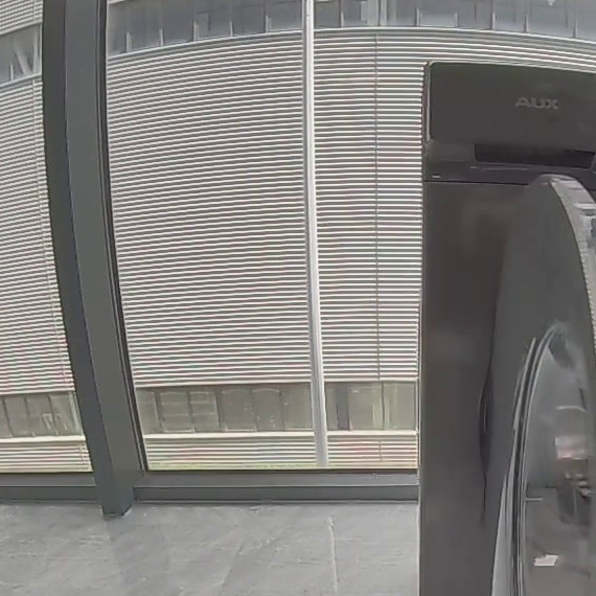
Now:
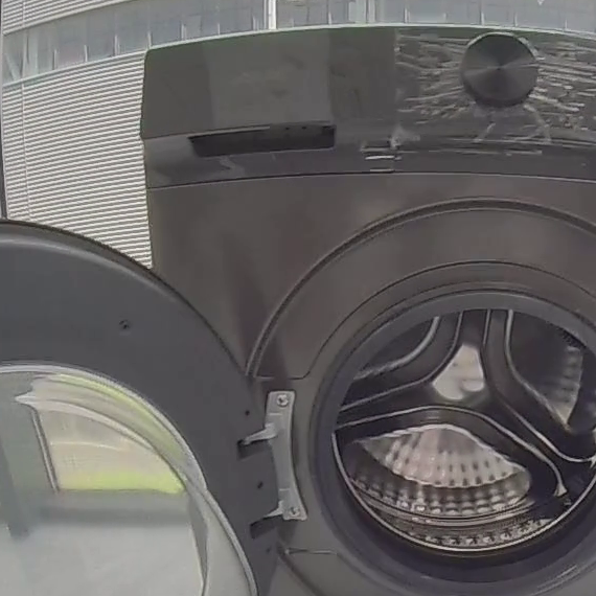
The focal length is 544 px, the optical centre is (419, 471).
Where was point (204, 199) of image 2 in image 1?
[475, 195]
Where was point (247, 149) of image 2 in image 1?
[520, 160]
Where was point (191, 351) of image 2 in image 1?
[500, 320]
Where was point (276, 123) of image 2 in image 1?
[549, 144]
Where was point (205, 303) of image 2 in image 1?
[469, 283]
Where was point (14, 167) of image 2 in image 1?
[119, 153]
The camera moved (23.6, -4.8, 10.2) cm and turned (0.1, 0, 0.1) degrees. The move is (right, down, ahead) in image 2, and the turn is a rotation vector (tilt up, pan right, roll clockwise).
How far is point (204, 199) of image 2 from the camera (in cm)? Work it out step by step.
Same point in image 1: (475, 195)
Lens distortion: too large to triangulate
Depth by eye ≈ 40.2 cm
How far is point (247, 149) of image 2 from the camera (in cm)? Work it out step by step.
Same point in image 1: (520, 160)
Lens distortion: too large to triangulate
Depth by eye ≈ 38.5 cm
